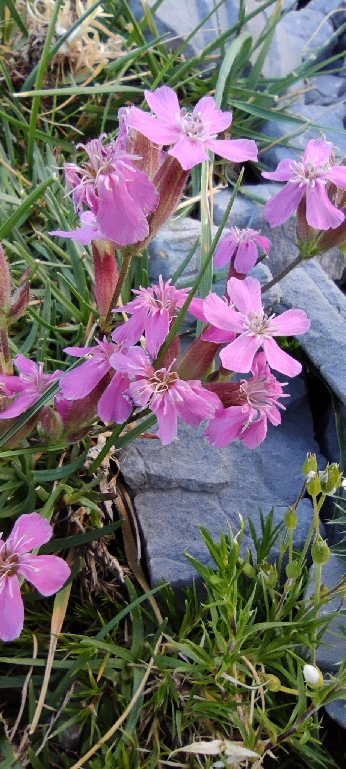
> I'm curious how long the flower bud near x=105, y=276 is. Use meters. Return JSON.
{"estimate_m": 0.02}
> Tell me the distance between the camera and the flower bud near x=105, y=276. Use meters. Return JSON.
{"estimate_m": 0.18}
